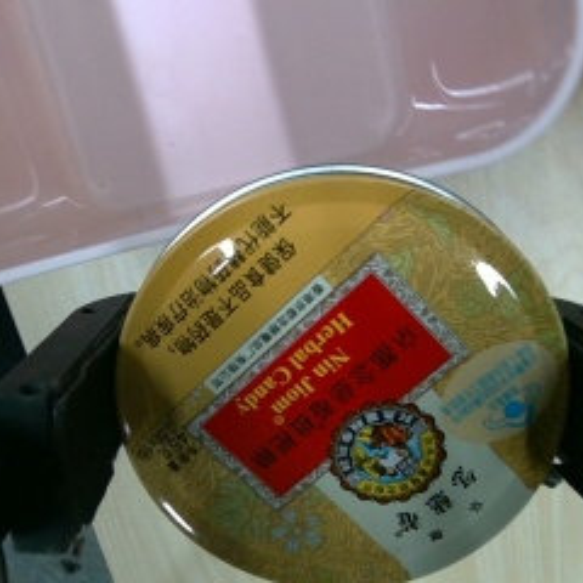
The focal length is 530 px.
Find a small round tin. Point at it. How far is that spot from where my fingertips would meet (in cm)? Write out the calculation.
Where the fingertips would meet: at (322, 321), depth ≈ 11.2 cm
Small round tin: at (343, 360), depth ≈ 6.9 cm
Ahead = object depth − fingertip depth = 6.9 − 11.2 = -4.3 cm
Right of the fingertips ≈ -0.1 cm
Down from the fingertips ≈ 0.3 cm
Total distance = √(ahead² + right² + down²) = √((-4.3)² + (-0.1)² + 0.3²) = 4.3 cm
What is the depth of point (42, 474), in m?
0.063
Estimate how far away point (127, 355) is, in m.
0.072
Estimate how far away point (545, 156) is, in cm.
23.1
